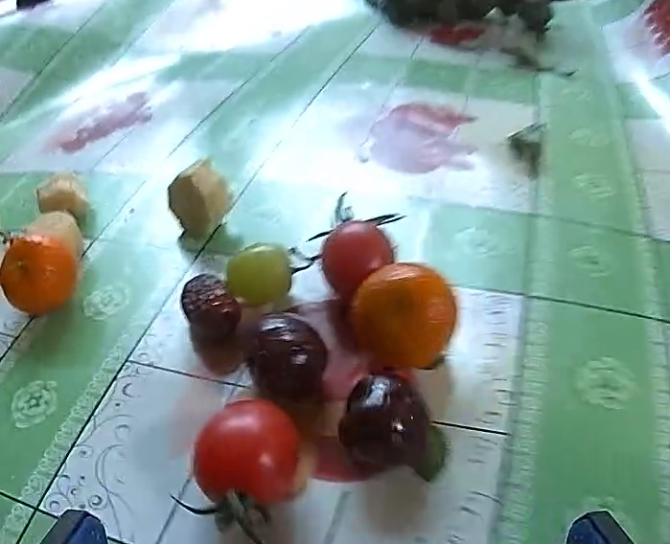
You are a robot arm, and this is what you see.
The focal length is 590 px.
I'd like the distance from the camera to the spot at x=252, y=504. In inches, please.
6 inches.
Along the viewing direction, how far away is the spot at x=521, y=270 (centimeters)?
24 centimeters.
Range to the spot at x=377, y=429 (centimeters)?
17 centimeters.
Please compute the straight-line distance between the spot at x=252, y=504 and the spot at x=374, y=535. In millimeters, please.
37 millimeters.
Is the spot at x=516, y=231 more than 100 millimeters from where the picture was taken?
Yes.
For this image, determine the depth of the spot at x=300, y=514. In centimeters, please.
17 centimeters.
